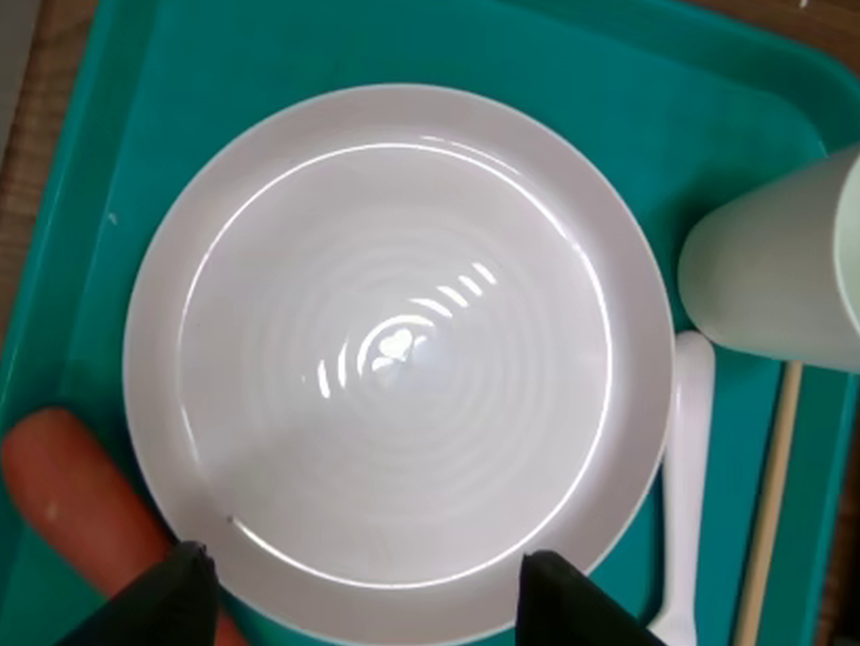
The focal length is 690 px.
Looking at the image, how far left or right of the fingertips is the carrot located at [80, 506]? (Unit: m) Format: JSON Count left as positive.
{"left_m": 0.084}

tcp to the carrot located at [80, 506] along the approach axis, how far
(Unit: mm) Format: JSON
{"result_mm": 86}

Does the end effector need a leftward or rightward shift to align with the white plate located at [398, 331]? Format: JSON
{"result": "right"}

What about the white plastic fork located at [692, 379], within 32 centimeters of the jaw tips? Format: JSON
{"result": true}

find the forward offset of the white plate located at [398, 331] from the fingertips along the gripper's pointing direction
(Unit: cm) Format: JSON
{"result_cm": 14.9}

